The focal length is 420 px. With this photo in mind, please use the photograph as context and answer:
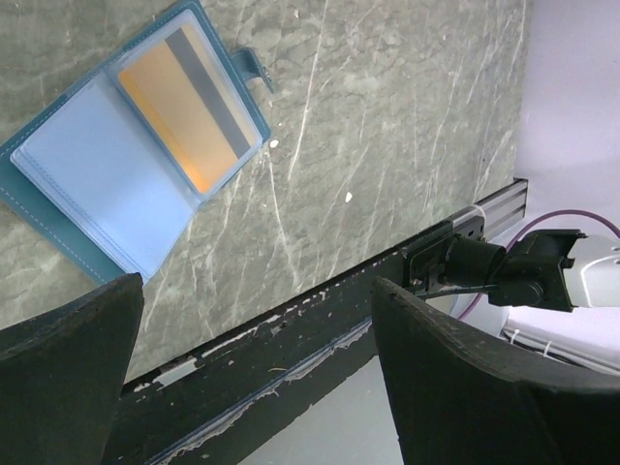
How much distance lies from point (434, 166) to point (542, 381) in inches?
18.24

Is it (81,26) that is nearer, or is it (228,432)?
(81,26)

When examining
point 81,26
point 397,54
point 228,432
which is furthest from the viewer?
point 397,54

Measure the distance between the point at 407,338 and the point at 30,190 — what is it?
0.179 meters

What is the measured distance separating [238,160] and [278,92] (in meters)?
0.067

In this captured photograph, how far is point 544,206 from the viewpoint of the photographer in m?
0.748

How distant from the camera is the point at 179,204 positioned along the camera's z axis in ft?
0.818

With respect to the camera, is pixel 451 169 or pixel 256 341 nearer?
pixel 256 341

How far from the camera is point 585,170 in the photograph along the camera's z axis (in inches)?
27.20

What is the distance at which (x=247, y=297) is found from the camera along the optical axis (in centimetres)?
32.5

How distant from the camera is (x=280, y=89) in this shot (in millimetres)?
308

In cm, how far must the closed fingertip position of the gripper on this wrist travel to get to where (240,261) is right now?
16.8

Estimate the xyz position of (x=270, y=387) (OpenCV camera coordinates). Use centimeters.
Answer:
(-3.5, 13.5, 36.1)

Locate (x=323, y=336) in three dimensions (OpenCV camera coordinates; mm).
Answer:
(12, 101, 408)

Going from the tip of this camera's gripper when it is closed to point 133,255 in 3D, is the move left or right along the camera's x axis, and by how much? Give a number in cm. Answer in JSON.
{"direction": "left", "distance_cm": 7.6}

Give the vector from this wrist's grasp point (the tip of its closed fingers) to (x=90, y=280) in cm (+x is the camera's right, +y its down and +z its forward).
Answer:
(-10.6, 0.9, 8.1)

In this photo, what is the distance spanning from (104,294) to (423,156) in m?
0.423

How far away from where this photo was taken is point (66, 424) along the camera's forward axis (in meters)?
0.090

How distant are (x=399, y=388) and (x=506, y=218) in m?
0.665

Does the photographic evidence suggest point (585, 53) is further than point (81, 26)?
Yes

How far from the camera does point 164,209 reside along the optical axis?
23.9 cm

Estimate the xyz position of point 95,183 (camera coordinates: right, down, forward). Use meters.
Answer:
(-0.108, -0.025, 0.202)

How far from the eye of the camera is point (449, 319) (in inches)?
4.19

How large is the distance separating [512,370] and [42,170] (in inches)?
7.68

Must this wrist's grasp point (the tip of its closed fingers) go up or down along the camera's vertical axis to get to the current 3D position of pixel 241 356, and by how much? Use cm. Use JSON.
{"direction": "down", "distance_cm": 8.2}

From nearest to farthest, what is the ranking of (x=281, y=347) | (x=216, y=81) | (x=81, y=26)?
(x=81, y=26)
(x=216, y=81)
(x=281, y=347)

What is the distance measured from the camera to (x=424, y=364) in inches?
3.89
